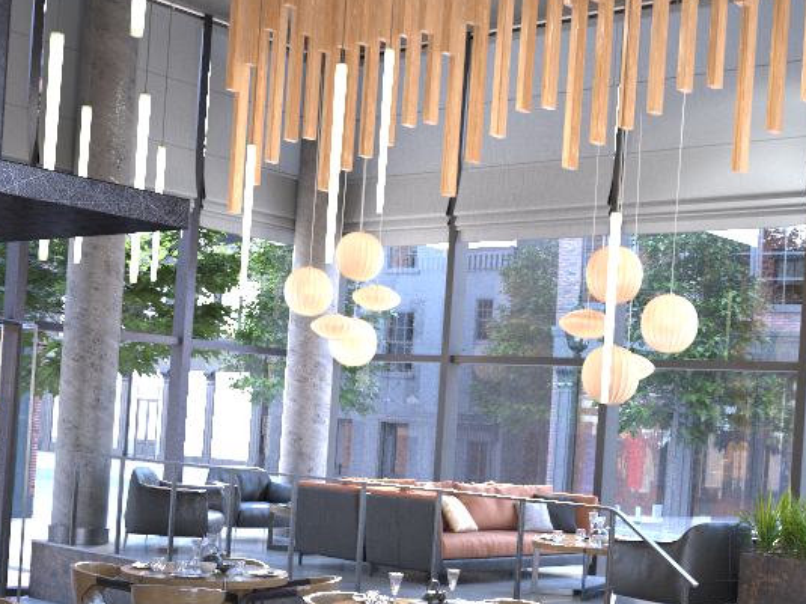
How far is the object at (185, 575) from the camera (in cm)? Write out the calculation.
Opposite edges: (166, 578), (210, 574)
True size ≈ 28.7 cm
Apparent size = √((210 - 166)² + (578 - 574)²) = 44 px
Focal length ≈ 1340 px
Distance from the camera = focal length · true size / apparent size = 1340 · 28.7 / 44 = 874.0 cm
